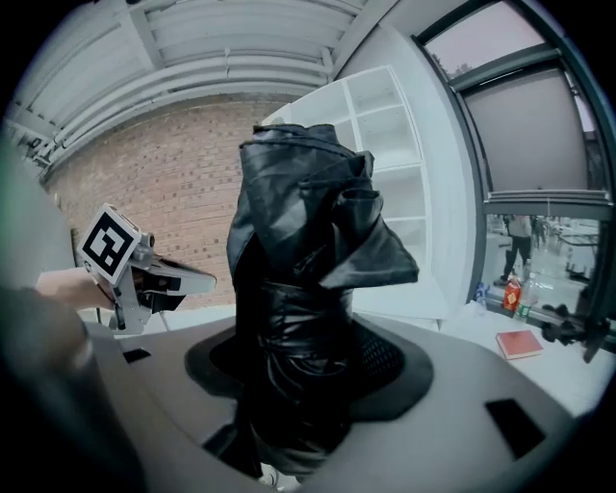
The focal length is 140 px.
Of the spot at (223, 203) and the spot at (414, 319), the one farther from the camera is the spot at (223, 203).
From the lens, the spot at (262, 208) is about 70 millimeters away.
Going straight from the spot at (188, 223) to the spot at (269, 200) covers 1448 millimeters.
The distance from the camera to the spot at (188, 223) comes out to 1062 millimeters.
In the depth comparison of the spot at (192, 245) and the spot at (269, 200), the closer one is the spot at (269, 200).
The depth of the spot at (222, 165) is 1101 millimeters.
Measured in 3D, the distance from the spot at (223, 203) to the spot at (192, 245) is 463 millimeters.
